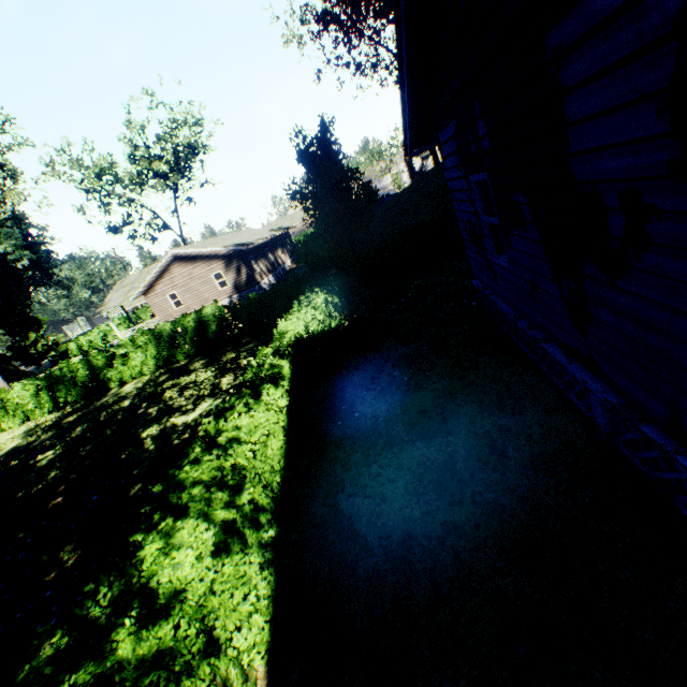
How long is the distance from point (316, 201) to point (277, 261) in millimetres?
23181

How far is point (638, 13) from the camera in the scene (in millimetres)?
1909

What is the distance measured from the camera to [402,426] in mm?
6430

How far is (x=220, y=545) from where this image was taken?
3.62 metres

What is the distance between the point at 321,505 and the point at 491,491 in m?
2.58

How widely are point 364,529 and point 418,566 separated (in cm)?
94

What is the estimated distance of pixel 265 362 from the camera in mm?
7570

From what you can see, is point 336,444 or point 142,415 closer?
point 336,444

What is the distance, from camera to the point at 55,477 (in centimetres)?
1135

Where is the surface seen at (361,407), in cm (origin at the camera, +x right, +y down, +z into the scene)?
(39, 142, 762)

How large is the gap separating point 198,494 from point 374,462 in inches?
116

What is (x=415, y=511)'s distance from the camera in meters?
4.68

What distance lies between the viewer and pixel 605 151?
2541 millimetres

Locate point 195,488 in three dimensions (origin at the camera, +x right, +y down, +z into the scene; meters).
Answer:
(-1.77, 1.75, 4.13)

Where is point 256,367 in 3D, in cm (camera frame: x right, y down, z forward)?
(-191, 53, 749)

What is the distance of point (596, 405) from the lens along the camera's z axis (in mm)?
4297

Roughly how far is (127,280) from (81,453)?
95.2ft

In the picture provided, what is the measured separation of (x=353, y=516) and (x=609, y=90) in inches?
208

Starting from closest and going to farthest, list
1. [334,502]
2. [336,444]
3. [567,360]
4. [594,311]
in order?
[594,311] → [567,360] → [334,502] → [336,444]

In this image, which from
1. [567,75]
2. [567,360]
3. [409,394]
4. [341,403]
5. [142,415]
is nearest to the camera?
[567,75]

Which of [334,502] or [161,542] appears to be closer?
[161,542]

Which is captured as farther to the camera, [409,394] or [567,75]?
[409,394]

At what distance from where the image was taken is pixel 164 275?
3117 cm
